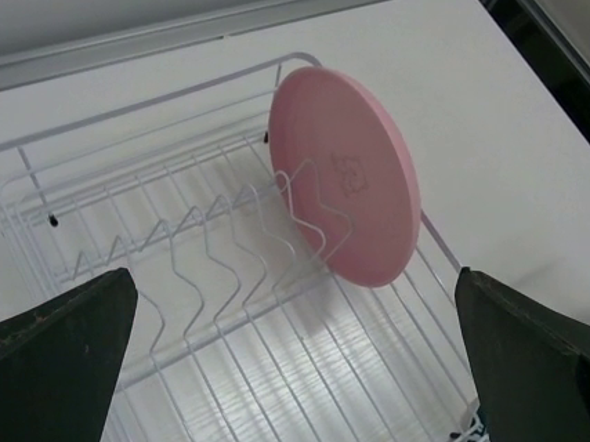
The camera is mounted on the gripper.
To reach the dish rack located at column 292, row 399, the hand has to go left.
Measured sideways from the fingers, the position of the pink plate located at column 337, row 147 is 1.0 inches right.
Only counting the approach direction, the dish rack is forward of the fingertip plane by 4.1 inches.
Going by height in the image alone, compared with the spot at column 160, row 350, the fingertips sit higher.
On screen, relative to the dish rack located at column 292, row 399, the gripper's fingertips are higher.
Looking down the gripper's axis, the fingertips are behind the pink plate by 9.7 inches.
